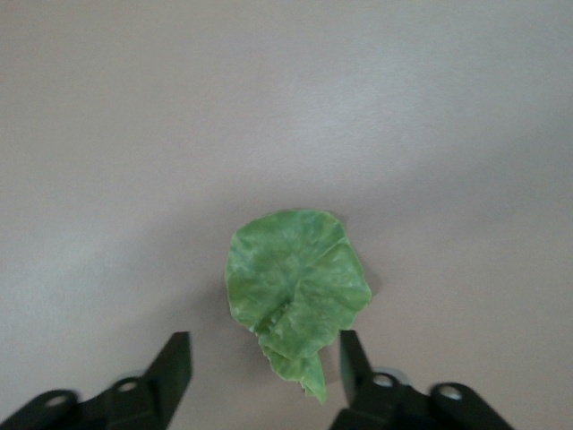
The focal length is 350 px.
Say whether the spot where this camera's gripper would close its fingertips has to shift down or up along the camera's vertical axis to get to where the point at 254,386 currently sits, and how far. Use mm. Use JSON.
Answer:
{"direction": "down", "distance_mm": 81}

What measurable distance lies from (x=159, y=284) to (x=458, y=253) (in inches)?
9.28

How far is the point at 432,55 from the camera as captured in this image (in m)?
0.25

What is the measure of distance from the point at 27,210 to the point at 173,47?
17.2 centimetres

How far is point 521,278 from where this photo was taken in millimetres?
266

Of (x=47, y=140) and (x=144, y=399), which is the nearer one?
(x=144, y=399)

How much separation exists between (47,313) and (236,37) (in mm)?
267

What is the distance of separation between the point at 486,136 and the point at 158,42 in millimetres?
252

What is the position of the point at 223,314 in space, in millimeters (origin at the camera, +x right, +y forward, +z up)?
(-52, 278, -79)

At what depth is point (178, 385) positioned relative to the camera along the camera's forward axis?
5.41 inches

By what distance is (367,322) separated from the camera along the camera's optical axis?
275 mm

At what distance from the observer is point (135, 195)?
0.27 meters

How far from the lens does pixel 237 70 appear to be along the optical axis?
0.25 m

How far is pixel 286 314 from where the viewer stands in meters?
0.27

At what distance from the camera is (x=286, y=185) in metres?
0.26

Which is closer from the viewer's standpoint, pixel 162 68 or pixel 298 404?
pixel 162 68

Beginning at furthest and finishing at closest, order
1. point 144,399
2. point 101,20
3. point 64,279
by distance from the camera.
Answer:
point 64,279, point 101,20, point 144,399

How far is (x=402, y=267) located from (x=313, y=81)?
156mm

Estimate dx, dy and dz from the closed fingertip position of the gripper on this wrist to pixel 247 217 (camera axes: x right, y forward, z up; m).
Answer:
(-0.021, 0.104, 0.059)

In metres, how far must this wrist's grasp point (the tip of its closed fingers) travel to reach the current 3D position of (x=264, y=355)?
0.13

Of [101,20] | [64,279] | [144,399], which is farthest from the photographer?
[64,279]

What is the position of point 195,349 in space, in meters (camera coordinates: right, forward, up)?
(-0.076, 0.283, -0.109)

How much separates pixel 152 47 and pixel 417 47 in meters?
0.19

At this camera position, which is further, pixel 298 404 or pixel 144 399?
pixel 298 404

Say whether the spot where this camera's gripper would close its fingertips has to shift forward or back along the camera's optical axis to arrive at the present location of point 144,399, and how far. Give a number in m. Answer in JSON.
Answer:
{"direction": "back", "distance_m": 0.060}

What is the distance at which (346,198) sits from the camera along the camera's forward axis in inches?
10.36

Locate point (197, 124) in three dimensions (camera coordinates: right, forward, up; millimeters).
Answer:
(-68, 260, 69)
